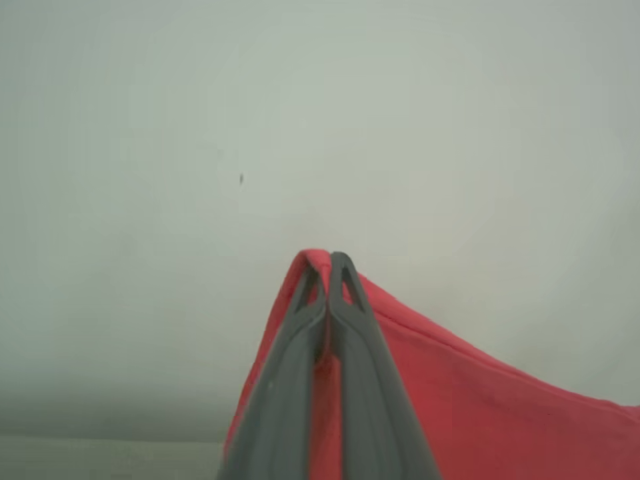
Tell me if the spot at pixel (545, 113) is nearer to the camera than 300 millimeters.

No.

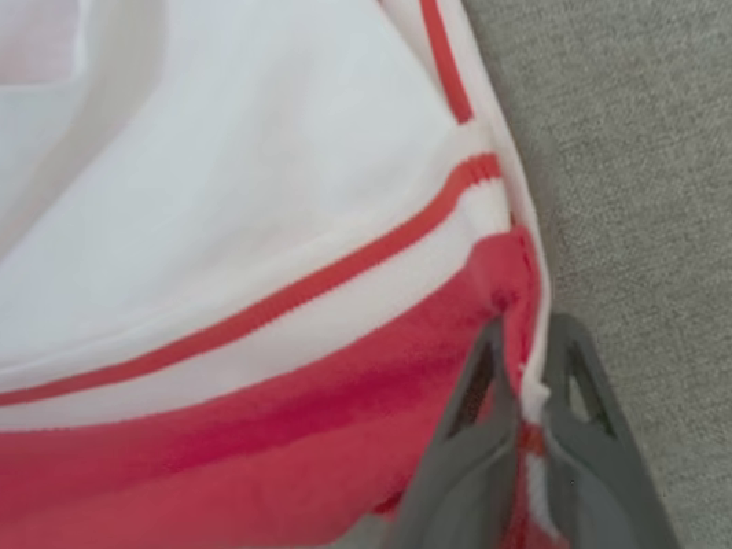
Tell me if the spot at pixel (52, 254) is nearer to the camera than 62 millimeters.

No.

